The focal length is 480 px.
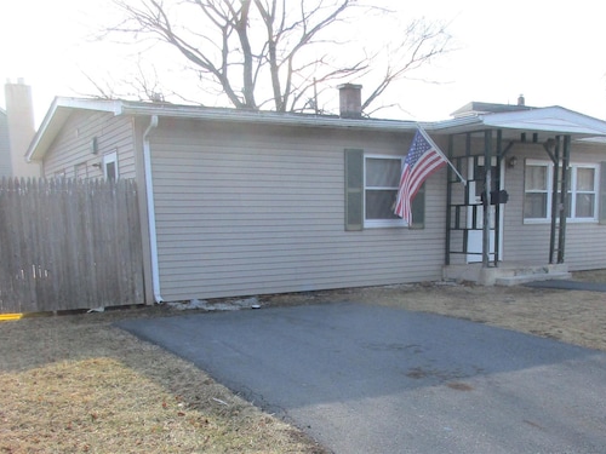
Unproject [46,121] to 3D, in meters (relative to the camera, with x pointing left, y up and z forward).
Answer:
(5.38, 2.22, 9.77)

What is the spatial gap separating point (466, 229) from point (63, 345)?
733 centimetres

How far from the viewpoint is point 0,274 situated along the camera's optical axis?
20.3ft

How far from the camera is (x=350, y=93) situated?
9.80 m

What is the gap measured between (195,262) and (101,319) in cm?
166

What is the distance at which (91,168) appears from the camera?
30.2 feet

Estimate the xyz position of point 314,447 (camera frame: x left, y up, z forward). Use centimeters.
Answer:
(-7, -133, 290)

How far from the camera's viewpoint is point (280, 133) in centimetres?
806

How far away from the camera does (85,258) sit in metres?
6.72

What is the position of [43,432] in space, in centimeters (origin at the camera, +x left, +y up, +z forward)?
(167, -132, 299)

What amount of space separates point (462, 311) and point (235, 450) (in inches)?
192

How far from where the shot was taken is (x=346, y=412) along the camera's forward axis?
3426 millimetres

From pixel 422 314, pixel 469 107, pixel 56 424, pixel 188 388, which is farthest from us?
pixel 469 107

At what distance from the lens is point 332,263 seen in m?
8.69

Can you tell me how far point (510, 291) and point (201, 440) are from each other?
23.3 ft

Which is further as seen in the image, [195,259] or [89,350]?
[195,259]

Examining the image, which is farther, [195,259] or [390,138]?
[390,138]

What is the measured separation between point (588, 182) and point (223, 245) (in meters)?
8.88

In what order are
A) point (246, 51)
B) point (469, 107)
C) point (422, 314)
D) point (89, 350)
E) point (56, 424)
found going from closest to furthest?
1. point (56, 424)
2. point (89, 350)
3. point (422, 314)
4. point (469, 107)
5. point (246, 51)

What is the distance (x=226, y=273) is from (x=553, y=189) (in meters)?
6.96

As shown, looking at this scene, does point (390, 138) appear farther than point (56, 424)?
Yes

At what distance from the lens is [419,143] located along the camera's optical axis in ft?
28.3

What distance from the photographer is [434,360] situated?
15.5ft
